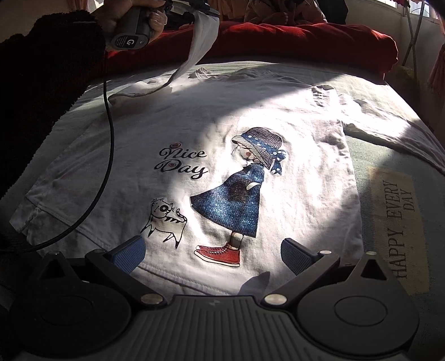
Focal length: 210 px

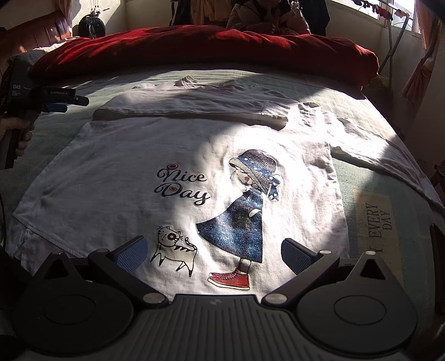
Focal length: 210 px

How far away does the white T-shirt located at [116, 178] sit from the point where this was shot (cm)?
25.2 centimeters
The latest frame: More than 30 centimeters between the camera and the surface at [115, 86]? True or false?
true
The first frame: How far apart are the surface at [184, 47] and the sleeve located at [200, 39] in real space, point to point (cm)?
48.6 centimeters
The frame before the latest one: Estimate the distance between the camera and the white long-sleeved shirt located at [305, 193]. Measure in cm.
19.9 centimeters
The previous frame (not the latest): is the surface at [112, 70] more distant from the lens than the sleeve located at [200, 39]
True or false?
true
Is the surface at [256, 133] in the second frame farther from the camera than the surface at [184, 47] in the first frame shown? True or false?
false
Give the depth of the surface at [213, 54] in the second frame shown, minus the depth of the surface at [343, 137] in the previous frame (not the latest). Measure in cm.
35.3 centimeters
